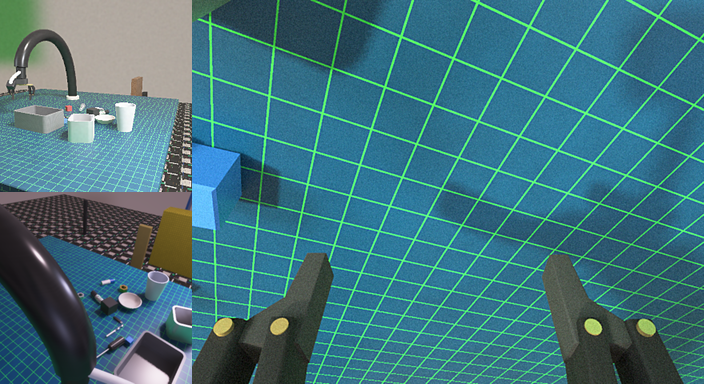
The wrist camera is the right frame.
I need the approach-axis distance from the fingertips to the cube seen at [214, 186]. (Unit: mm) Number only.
49

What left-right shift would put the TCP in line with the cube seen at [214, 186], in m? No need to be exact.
0.10 to the left

